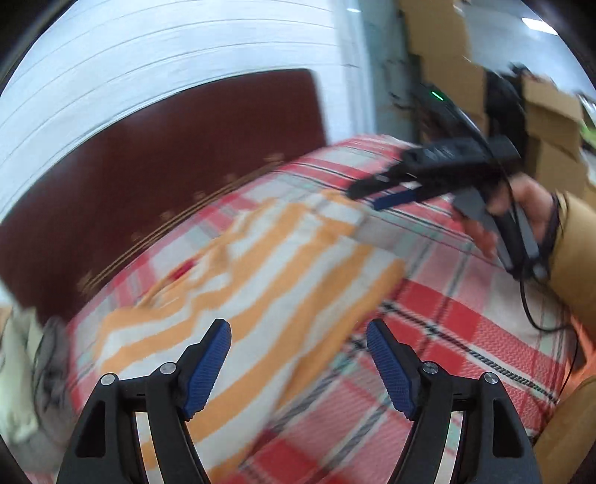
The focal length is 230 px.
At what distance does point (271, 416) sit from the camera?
0.13 metres

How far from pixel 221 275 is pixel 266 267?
5.4 cm

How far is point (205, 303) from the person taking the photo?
211mm

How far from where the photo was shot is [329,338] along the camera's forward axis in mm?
168

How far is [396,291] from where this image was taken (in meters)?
0.19

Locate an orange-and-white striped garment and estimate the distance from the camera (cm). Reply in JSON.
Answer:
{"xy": [268, 260], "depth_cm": 22.6}

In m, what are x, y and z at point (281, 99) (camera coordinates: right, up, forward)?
(-0.039, 0.356, 0.414)

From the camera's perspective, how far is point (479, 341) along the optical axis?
132mm

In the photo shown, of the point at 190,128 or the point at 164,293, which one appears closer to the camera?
the point at 164,293

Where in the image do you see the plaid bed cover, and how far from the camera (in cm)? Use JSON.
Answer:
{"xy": [447, 317], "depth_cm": 15.8}

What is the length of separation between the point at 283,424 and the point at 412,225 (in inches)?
9.61

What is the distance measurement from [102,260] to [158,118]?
0.26 metres

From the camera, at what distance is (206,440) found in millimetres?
113

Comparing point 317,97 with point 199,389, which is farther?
point 317,97

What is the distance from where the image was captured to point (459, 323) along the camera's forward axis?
0.15m

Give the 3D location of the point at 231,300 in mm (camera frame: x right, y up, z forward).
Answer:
(-63, -37, 206)

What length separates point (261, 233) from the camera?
256 mm

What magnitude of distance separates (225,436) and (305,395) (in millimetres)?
64

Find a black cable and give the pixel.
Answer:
(524, 299)

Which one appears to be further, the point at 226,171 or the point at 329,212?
the point at 226,171
